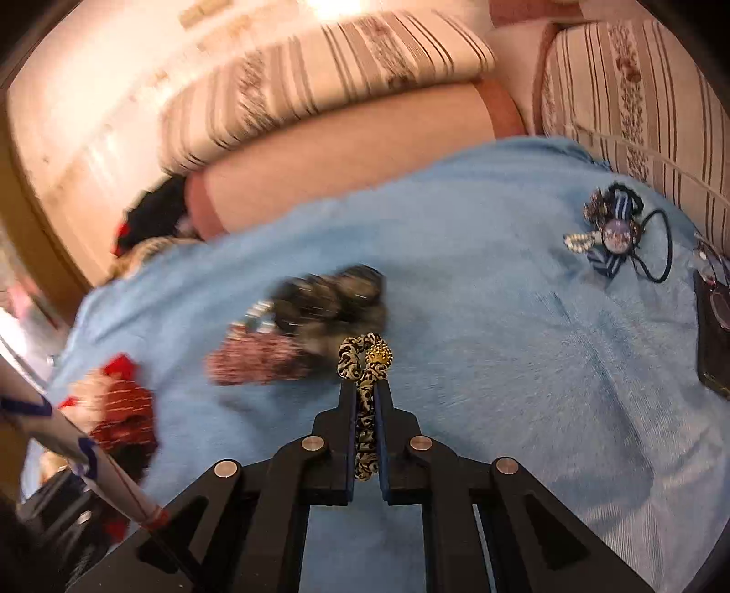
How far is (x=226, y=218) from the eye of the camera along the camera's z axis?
0.558 metres

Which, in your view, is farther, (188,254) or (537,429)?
(188,254)

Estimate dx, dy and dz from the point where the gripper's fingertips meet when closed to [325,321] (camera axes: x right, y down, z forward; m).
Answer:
(-0.026, -0.032, 0.070)

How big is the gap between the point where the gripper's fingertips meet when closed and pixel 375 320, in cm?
9.9

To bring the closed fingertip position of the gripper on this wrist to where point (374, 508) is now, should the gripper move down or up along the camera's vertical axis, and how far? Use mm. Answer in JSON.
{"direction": "down", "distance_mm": 75}

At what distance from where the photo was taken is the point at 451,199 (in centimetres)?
35.2

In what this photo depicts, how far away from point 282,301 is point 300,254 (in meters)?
0.171

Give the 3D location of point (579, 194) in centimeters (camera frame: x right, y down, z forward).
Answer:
(30.4, -16.9, 27.4)

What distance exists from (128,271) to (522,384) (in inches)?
36.13

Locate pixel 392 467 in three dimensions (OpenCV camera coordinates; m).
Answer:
(0.009, 0.043, 0.071)

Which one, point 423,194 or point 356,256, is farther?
point 423,194

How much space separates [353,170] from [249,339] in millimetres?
433

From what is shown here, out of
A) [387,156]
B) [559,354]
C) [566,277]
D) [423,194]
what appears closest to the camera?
[559,354]

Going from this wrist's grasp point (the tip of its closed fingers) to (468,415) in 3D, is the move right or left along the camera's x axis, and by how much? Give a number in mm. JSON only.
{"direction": "right", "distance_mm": 67}

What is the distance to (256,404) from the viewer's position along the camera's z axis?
217 mm

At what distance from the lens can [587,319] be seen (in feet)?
0.530

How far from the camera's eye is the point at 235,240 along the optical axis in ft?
1.675

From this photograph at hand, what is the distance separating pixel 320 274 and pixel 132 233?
0.801 meters

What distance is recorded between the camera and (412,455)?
7.3 cm

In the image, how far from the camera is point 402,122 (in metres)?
0.455

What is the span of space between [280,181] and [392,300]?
42.0cm

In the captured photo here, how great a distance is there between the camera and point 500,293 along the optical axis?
0.217 m

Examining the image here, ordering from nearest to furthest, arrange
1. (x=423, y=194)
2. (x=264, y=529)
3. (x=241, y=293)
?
(x=264, y=529) < (x=241, y=293) < (x=423, y=194)

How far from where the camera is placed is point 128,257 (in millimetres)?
619

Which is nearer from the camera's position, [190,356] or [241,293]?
[190,356]

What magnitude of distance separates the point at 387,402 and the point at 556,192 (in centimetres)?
38.5

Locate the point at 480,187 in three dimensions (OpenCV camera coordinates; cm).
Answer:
(17.7, -18.9, 35.5)
